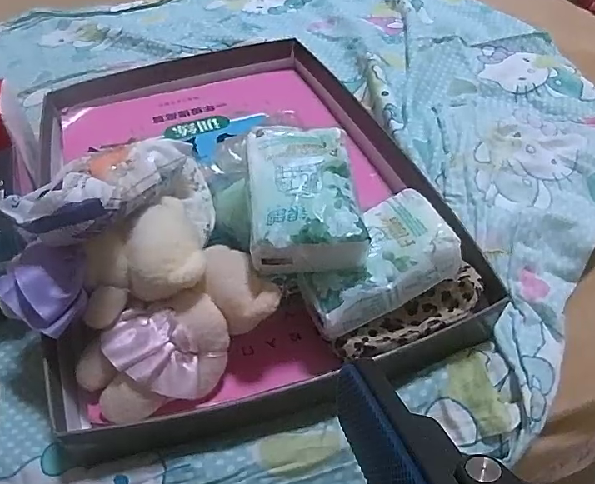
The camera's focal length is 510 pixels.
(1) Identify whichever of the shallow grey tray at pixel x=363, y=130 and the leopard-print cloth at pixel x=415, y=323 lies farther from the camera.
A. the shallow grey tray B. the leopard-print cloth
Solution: A. the shallow grey tray
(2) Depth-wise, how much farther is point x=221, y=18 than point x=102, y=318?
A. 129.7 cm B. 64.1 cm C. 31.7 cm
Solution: C. 31.7 cm
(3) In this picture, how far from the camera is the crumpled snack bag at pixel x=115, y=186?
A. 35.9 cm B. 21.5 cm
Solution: B. 21.5 cm
